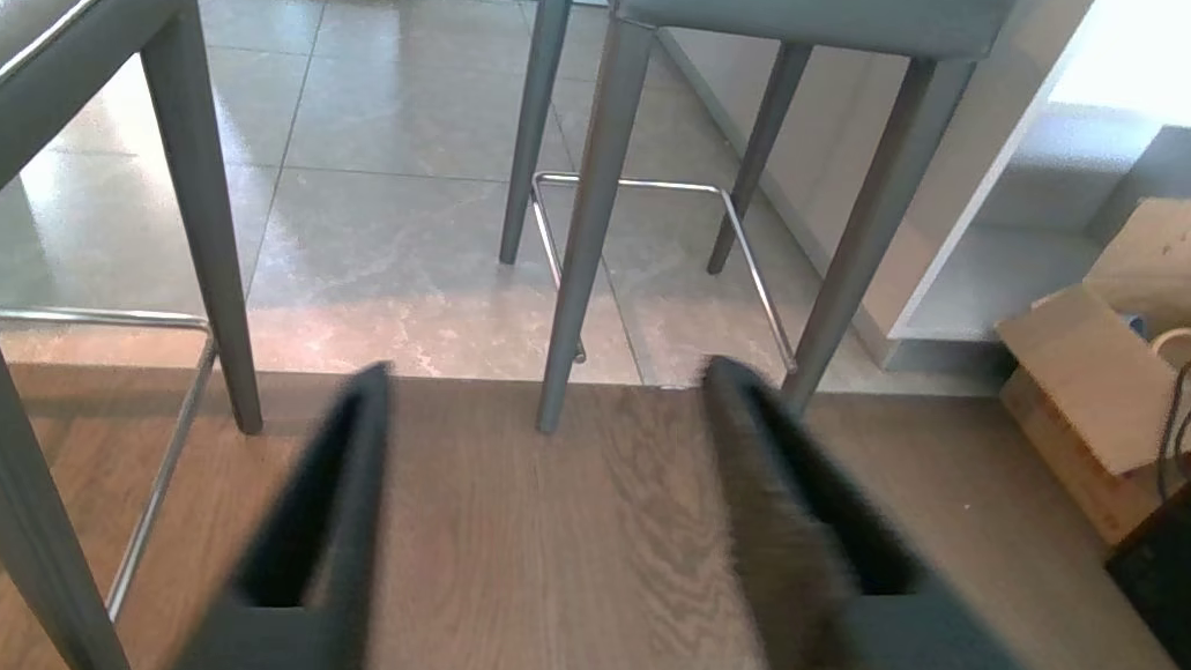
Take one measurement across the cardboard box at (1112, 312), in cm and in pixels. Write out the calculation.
Actual size: about 38.4 cm
Edges: (1057, 475), (1151, 200)
Size in the image = sqrt((1151 - 1057)^2 + (475 - 200)^2) = 291 px
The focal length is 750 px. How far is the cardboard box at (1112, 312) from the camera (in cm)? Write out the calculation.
Depth = focal length * actual size / size in the image = 750 * 38.4 / 291 = 99.0 cm
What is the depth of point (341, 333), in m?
1.110
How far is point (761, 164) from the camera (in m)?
1.193
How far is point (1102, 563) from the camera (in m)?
0.969
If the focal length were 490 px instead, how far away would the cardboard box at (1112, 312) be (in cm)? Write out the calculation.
Depth = focal length * actual size / size in the image = 490 * 38.4 / 291 = 64.7 cm
